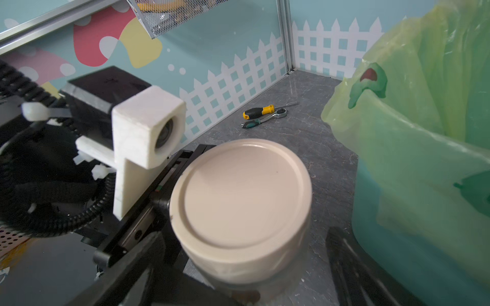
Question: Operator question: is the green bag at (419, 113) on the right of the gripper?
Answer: yes

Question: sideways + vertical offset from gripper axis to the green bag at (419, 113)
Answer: right: 15.7 centimetres, up: 4.6 centimetres

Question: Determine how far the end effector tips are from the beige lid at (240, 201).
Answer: 2.5 centimetres

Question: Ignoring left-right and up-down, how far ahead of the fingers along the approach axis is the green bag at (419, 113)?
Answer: 8.7 centimetres

